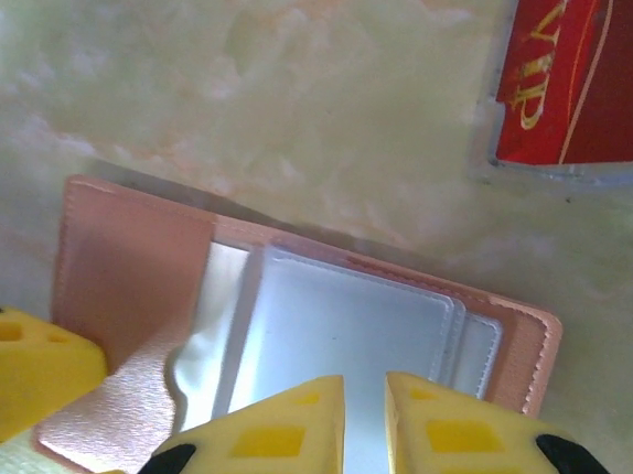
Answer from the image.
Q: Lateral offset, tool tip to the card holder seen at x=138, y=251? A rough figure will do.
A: Left 8 centimeters
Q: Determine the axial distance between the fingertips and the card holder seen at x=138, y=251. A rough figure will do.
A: 6 centimeters
